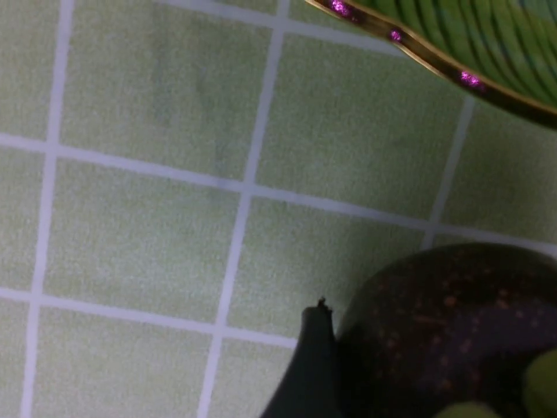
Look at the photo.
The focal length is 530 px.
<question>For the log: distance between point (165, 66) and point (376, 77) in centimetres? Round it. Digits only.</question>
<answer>5</answer>
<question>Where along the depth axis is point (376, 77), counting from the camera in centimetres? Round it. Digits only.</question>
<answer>13</answer>
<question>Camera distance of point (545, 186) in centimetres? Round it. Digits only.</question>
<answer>13</answer>
